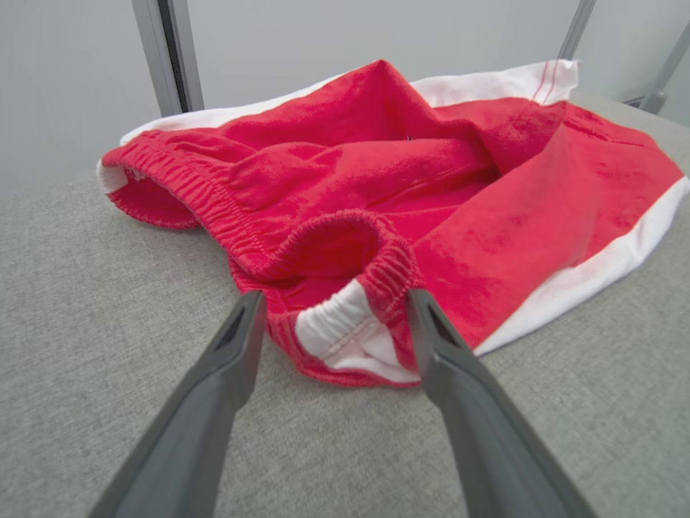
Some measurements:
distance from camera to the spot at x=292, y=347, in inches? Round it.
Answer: 5 in, roughly.
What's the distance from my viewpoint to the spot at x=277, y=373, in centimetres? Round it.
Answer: 12 cm.
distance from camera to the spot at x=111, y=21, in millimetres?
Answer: Approximately 424 mm.
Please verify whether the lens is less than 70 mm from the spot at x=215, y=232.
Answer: no
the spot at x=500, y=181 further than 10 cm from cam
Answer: yes
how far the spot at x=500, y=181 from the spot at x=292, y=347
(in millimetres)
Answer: That's roughly 117 mm.
